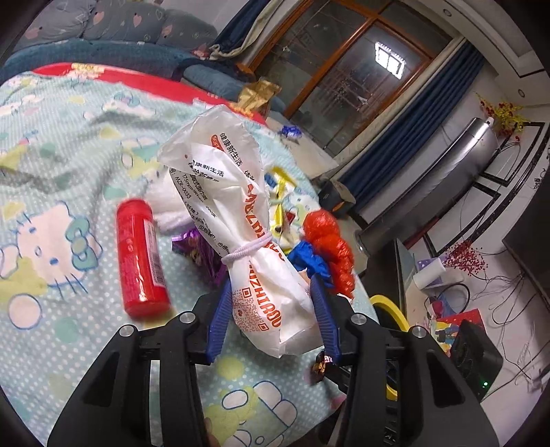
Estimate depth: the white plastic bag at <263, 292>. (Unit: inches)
approx. 4.1in

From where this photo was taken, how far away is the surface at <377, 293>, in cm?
approx. 98.0cm

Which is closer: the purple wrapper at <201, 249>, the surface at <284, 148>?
the purple wrapper at <201, 249>

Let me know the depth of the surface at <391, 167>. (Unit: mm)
approx. 1781mm

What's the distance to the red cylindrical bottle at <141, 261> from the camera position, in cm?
approx. 12.3cm

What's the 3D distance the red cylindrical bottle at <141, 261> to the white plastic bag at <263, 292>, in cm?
approx. 8.7cm

